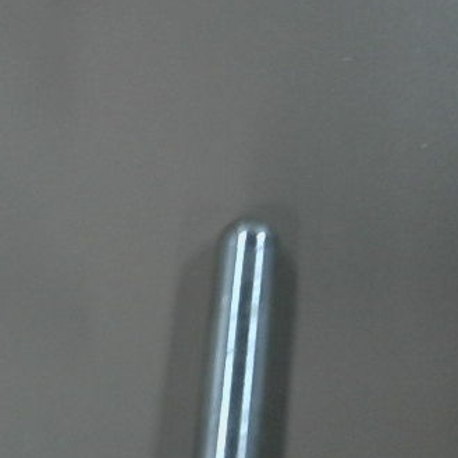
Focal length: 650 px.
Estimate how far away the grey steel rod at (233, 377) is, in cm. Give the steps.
Real size: about 2.0 cm
Endpoints: (208, 374), (263, 381)
Size in the image = sqrt((263 - 208)^2 + (381 - 374)^2) = 55 px
Distance = focal length * real size / size in the image = 650 * 2.0 / 55 = 23.6 cm
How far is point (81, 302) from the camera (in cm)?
24.8
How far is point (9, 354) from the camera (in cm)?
24.2
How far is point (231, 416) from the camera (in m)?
0.233
